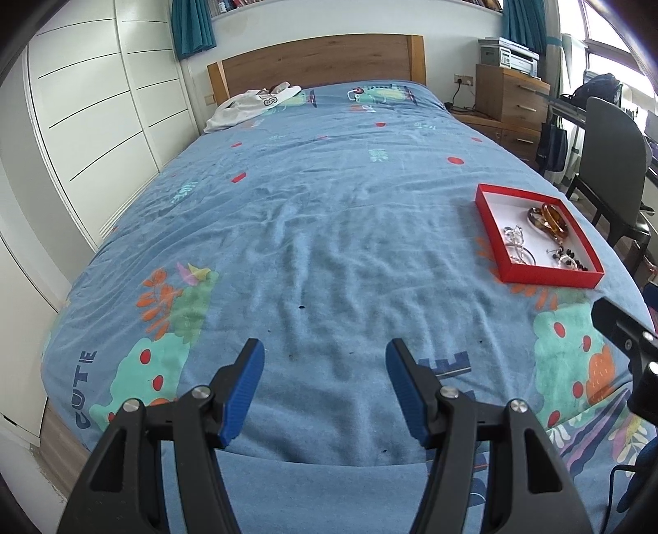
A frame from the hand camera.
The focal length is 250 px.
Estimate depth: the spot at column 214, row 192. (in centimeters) Around 54.0 centimeters
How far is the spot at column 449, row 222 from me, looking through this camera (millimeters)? Around 361 millimeters
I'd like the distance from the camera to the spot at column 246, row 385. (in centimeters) Around 8.7 centimeters
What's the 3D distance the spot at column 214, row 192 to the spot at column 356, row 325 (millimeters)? Around 477 millimeters
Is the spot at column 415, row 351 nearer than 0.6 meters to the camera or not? Yes
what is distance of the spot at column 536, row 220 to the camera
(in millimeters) Around 328 millimeters
